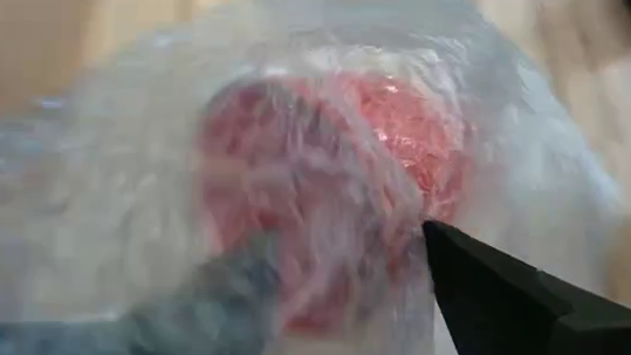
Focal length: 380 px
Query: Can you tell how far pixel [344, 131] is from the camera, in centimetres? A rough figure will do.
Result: 18 centimetres, roughly.
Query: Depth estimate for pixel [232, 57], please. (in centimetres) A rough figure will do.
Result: Maybe 20 centimetres.
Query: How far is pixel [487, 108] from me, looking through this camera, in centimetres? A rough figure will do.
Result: 28 centimetres.
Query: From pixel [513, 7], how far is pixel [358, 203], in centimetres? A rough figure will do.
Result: 28 centimetres or so.
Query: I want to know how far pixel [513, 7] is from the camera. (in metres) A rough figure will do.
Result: I'd estimate 0.34 metres.
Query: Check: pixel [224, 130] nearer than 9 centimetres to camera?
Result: No
